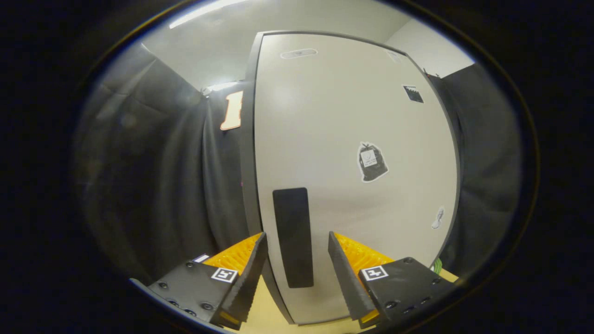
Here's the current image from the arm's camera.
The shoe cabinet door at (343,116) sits 15.4 centimeters from the camera.
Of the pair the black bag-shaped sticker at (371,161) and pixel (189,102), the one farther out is pixel (189,102).
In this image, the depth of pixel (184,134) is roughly 60.2 centimeters.
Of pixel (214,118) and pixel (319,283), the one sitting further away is pixel (214,118).
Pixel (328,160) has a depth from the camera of 15.0 centimeters.
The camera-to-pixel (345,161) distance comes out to 15.1 centimeters.
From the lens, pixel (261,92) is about 15.0 centimeters away.
